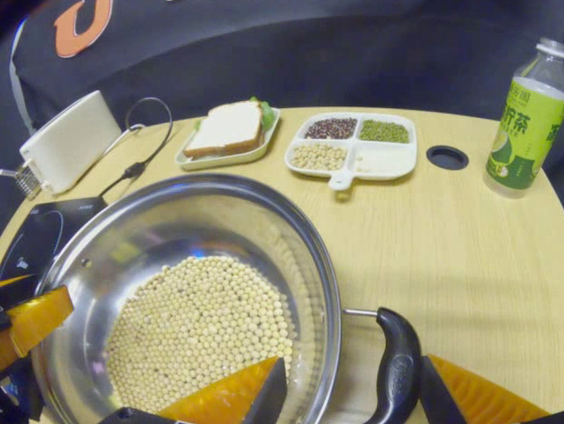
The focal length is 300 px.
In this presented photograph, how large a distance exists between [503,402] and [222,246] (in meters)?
0.25

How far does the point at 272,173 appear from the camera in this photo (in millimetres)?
374

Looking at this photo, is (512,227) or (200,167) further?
(200,167)

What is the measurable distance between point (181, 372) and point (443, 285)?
0.775 ft

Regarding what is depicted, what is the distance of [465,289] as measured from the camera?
0.20m

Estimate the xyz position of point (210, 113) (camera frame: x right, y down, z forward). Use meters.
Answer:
(-0.131, -0.194, 0.472)

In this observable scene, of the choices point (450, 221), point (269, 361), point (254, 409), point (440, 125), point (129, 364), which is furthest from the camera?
point (440, 125)

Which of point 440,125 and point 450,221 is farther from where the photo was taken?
point 440,125

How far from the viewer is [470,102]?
48.6 cm

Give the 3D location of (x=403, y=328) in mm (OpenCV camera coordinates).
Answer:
(62, 70, 131)

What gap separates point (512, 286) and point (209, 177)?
0.937 feet

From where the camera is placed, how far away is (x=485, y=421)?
53 mm

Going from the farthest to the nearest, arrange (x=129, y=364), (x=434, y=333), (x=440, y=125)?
(x=440, y=125), (x=129, y=364), (x=434, y=333)

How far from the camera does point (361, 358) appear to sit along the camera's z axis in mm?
181

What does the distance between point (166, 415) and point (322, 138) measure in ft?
1.24

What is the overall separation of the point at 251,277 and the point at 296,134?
0.821 feet

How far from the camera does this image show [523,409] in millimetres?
52

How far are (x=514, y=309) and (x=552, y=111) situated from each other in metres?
0.21

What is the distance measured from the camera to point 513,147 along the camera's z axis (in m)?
0.22

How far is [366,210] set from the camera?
29.0 cm

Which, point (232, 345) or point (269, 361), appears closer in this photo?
point (269, 361)

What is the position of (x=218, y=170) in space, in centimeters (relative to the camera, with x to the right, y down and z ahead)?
(-9.3, -6.8, 40.9)

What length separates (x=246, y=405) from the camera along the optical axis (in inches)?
3.53
